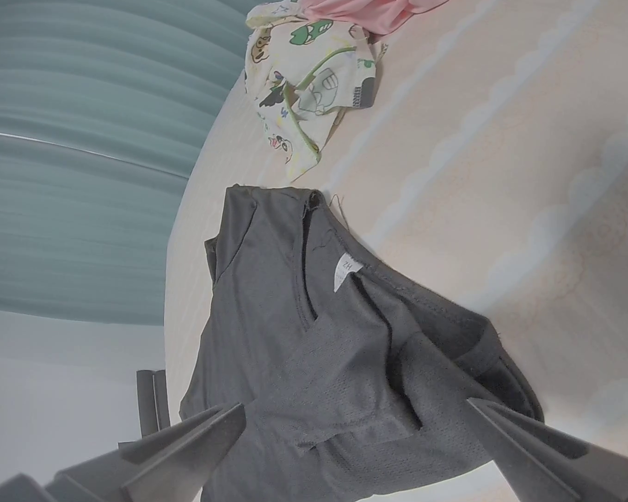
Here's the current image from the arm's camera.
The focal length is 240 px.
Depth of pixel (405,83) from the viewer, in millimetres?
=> Its depth is about 171 millimetres.
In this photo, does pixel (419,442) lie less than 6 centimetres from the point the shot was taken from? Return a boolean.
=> False
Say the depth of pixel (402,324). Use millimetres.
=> The camera is 122 millimetres from pixel (402,324).
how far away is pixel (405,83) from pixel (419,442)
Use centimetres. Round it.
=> Straight line: 25 centimetres.
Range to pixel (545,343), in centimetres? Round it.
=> Estimated at 7 centimetres.
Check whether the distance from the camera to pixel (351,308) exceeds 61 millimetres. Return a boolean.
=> True
